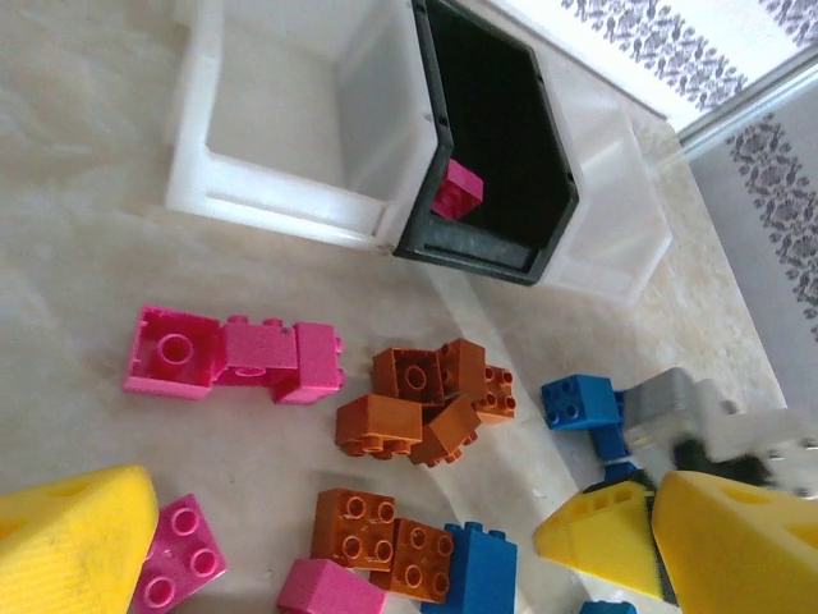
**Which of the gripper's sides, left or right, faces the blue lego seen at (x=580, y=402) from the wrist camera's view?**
right

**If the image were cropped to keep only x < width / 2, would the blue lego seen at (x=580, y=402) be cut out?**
yes

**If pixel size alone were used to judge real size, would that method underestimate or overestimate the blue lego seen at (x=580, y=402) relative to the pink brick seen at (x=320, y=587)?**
underestimate

